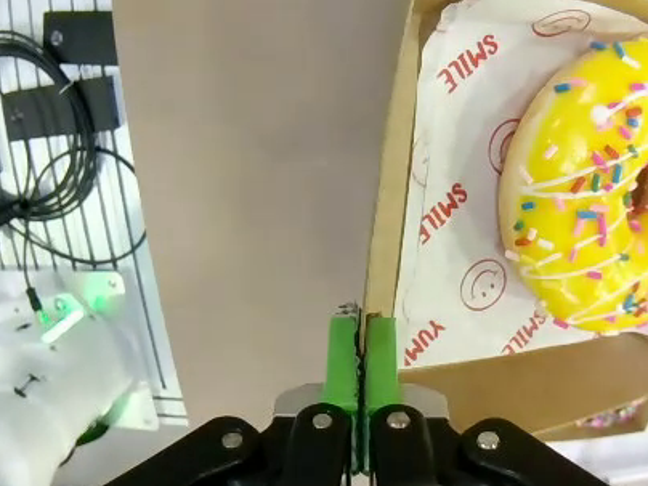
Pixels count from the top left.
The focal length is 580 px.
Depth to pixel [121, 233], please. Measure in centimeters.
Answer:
66.1 centimeters or so.
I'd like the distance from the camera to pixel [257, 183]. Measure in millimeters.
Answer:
Approximately 461 millimeters.
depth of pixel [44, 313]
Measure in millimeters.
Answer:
Estimated at 649 millimeters.
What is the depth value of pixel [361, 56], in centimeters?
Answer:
It's about 41.3 centimeters away.
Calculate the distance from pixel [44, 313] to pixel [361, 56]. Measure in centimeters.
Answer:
My estimate is 49.1 centimeters.
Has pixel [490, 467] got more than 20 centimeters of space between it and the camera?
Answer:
No
